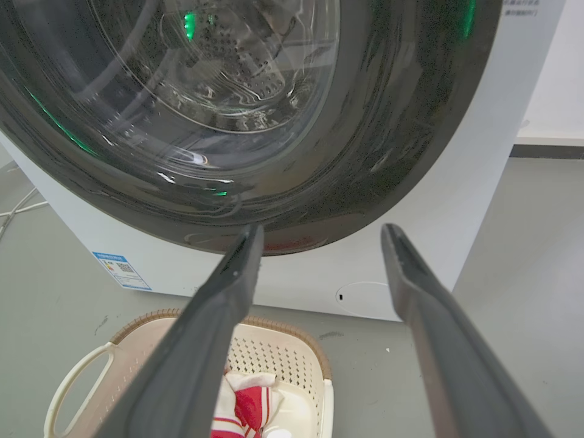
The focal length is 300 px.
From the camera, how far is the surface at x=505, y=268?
56.4cm
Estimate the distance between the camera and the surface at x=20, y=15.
28.5cm
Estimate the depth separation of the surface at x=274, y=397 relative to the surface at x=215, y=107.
9.2cm
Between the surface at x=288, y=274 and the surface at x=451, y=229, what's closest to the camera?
the surface at x=451, y=229
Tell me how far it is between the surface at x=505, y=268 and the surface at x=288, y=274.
44.0cm
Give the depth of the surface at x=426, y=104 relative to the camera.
20.6cm
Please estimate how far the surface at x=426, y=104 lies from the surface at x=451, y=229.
17.9cm
